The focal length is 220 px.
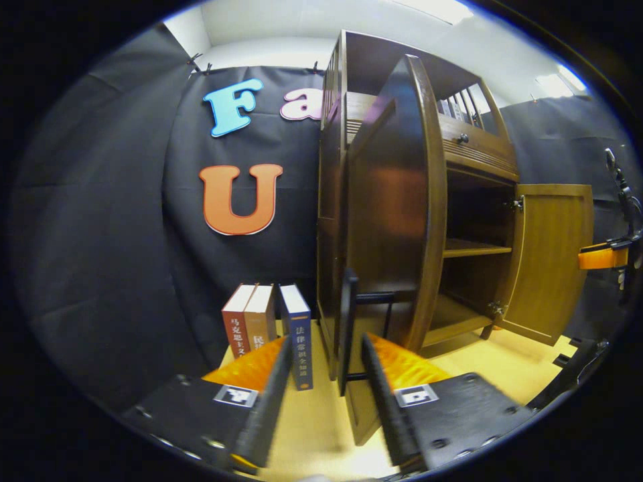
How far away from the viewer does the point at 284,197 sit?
756mm

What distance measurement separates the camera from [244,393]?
6.2 centimetres

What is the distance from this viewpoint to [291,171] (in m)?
0.749

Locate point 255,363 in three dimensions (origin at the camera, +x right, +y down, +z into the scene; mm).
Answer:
(-38, 77, 97)

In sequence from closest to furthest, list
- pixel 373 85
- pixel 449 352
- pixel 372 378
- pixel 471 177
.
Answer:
1. pixel 372 378
2. pixel 471 177
3. pixel 449 352
4. pixel 373 85

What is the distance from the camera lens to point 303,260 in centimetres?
80.6

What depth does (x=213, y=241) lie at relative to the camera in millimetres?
713

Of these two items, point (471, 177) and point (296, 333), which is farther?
point (471, 177)

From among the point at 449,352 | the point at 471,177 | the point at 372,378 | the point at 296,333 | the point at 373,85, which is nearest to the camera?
the point at 372,378

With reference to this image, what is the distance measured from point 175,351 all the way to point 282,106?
1.162 meters

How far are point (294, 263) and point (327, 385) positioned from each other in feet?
1.678

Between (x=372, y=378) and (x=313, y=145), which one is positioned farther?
(x=313, y=145)

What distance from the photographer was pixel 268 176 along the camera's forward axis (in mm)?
727

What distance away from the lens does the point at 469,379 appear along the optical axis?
57 millimetres

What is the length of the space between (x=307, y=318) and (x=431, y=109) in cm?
36.7

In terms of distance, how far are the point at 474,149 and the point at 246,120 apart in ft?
2.531

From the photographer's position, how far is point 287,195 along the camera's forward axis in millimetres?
758

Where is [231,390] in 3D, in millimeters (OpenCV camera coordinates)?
(-39, 70, 62)

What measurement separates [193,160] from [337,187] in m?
0.622

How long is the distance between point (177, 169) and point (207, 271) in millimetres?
454

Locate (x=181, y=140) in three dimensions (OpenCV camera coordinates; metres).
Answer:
(-0.544, -0.436, 0.606)

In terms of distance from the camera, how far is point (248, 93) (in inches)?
25.40

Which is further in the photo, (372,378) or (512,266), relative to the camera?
(512,266)
